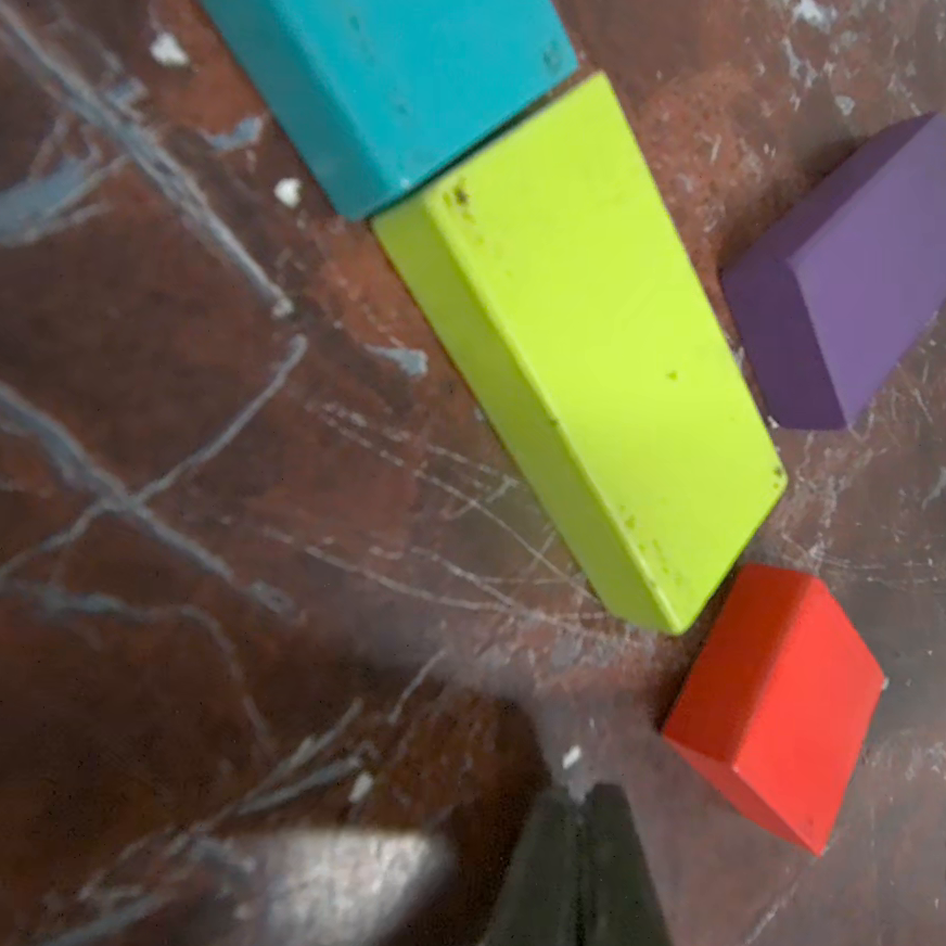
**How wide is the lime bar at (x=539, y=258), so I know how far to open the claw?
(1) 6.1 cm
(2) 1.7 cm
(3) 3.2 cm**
3

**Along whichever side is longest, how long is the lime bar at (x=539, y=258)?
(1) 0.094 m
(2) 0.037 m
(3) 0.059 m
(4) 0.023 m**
3

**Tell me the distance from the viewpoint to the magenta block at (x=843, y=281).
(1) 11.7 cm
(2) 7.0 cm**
1

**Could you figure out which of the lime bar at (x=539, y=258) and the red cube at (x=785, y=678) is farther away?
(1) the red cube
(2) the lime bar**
1

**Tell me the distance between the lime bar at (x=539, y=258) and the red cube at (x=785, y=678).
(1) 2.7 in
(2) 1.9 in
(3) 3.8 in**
1

